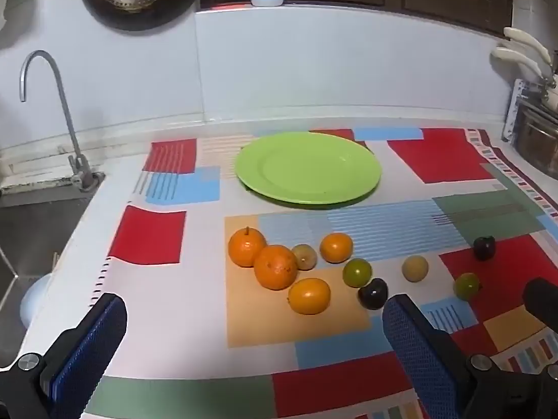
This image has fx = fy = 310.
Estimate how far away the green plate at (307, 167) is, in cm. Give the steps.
Real size ~ 21.9 cm
Edge pixels: (235, 159), (380, 178)
Apparent size = sqrt((380 - 235)**2 + (178 - 159)**2) = 146 px
Depth = focal length * real size / apparent size = 310 * 21.9 / 146 = 46.5 cm
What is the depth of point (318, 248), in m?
0.336
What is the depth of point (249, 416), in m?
0.191
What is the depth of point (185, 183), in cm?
46.3
